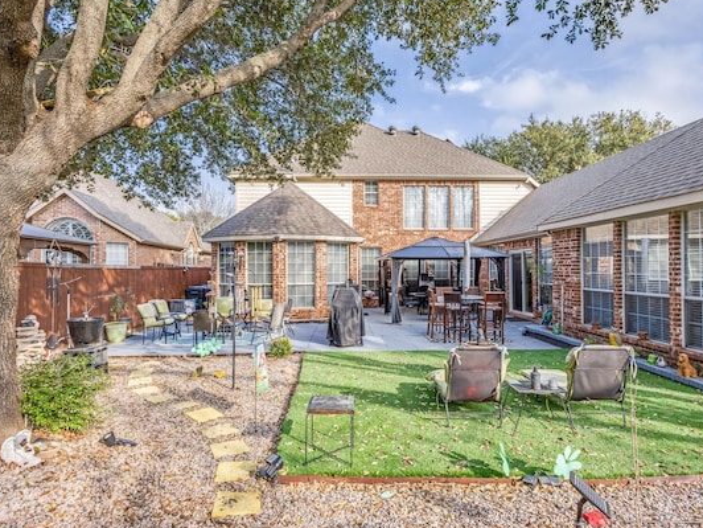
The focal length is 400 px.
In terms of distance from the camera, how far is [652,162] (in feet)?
30.4

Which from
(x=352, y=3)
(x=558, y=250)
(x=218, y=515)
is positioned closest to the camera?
(x=218, y=515)

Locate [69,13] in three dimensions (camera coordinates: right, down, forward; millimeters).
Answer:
(-5336, -4728, 7820)

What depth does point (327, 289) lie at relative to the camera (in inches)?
589

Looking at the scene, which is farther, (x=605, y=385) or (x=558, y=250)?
(x=558, y=250)

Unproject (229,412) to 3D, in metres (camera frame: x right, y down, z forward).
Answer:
(-1.68, 2.04, 5.59)

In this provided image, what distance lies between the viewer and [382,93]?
955 cm

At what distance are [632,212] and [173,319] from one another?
11070 millimetres

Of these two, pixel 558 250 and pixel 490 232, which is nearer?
pixel 558 250

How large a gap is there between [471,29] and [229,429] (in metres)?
8.18

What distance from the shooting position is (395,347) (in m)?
9.71

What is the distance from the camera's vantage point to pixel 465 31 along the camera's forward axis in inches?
311

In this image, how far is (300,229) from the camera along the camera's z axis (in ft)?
47.4

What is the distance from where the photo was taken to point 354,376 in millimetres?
7186

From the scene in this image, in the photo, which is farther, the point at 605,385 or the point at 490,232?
the point at 490,232

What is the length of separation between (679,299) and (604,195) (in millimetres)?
3327

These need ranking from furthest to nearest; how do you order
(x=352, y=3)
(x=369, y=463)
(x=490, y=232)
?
(x=490, y=232), (x=352, y=3), (x=369, y=463)

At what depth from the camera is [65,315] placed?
1051 centimetres

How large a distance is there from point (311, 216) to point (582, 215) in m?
9.26

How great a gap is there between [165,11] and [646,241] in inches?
360

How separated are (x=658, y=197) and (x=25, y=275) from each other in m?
13.2

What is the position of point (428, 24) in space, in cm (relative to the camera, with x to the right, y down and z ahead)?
(148, -455, 767)

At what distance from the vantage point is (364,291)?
18.2 m
